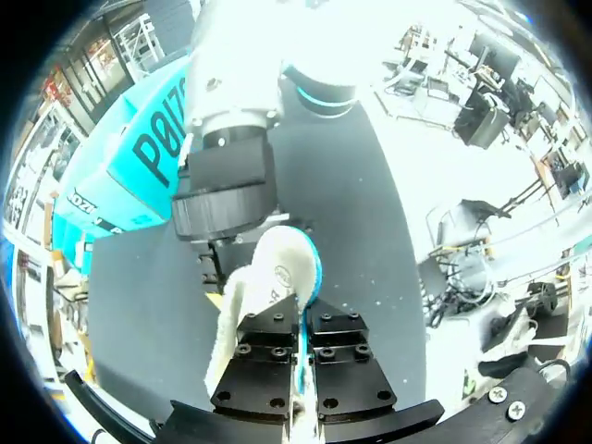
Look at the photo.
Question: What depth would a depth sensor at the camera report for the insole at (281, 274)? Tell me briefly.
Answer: It's roughly 12.2cm from the lens.

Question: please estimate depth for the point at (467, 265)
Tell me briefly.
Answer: 67.9cm from the camera.

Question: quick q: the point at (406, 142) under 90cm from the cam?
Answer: No.

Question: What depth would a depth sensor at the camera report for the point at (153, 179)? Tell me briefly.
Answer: About 23.1cm from the camera.

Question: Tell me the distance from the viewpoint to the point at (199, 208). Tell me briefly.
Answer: The camera is 10.6cm from the point at (199, 208).

